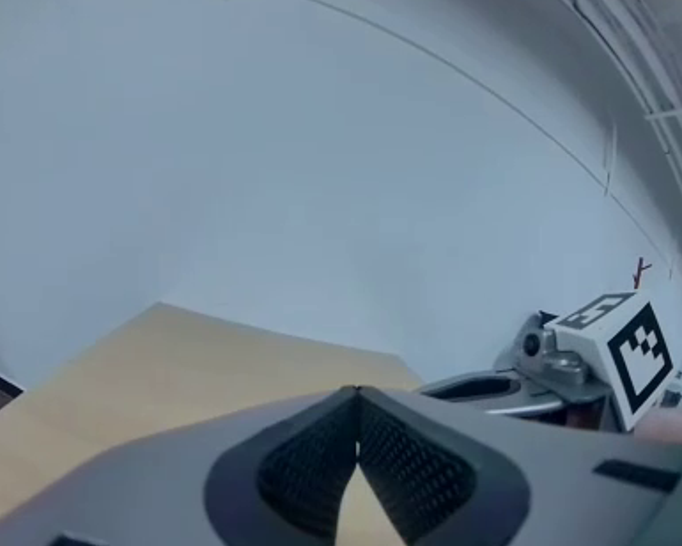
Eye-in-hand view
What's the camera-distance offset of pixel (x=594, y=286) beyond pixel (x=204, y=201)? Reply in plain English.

Relative to pixel (x=204, y=201), pixel (x=594, y=286) is further back by 56.1 cm.

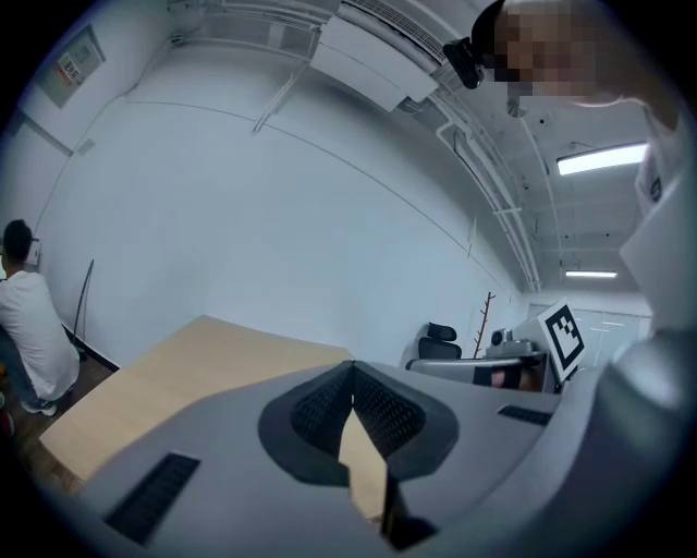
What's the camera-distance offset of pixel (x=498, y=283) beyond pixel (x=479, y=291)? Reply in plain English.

Relative to pixel (x=479, y=291), pixel (x=498, y=283) is further back by 33.0 cm.

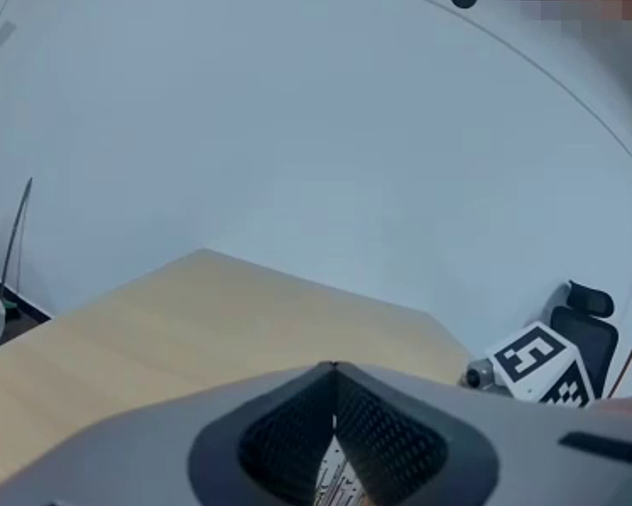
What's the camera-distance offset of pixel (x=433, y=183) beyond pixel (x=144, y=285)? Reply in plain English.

Relative to pixel (x=144, y=285), pixel (x=433, y=183) is further back by 37.3 cm.

